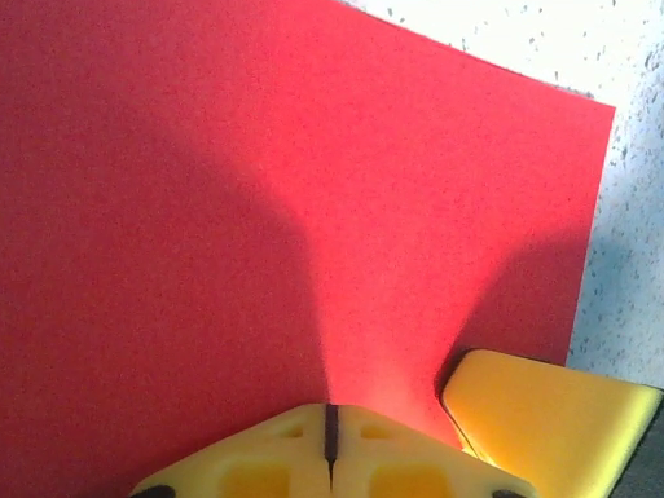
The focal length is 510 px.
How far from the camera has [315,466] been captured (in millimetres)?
69

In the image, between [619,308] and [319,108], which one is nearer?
[319,108]

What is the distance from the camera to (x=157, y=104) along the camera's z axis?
0.063 metres

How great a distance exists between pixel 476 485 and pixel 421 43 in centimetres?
7.5

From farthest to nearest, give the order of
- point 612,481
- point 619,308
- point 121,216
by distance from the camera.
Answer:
point 619,308 → point 612,481 → point 121,216

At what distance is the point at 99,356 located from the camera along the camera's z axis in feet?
0.210

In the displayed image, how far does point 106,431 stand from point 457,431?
3.39 inches

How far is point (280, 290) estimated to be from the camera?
3.19 inches

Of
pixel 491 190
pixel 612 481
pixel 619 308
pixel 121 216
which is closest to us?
pixel 121 216

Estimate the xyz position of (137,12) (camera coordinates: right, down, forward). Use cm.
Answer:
(-2.3, -2.8, 5.9)

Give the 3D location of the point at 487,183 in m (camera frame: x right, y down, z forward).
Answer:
(0.035, -0.015, 0.115)

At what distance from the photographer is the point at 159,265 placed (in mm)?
67

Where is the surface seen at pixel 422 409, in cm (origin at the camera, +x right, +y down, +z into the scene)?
(2.1, 3.6, 11.5)

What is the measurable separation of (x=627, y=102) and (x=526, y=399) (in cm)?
11.2

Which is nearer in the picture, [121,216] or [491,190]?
[121,216]

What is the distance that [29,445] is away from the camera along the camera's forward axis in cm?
6.0

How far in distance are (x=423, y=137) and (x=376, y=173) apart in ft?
0.048

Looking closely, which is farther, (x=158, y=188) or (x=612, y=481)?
(x=612, y=481)

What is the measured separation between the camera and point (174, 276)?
0.069 meters

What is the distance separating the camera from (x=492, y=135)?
0.370ft

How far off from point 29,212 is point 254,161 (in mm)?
30

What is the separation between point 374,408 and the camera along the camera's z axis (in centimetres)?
10.3

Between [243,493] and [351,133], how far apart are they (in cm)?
5.8
